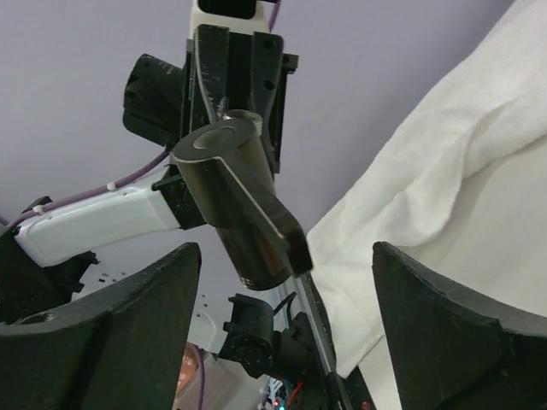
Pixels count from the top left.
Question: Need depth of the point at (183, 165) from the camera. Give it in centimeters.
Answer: Roughly 12.1cm

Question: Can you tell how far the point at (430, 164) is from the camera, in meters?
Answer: Roughly 0.553m

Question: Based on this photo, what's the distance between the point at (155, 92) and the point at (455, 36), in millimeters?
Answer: Roughly 635mm

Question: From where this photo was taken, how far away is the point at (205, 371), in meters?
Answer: Roughly 0.846m

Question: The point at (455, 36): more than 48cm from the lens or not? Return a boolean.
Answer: True

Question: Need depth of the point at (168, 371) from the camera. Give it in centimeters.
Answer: Roughly 11.1cm

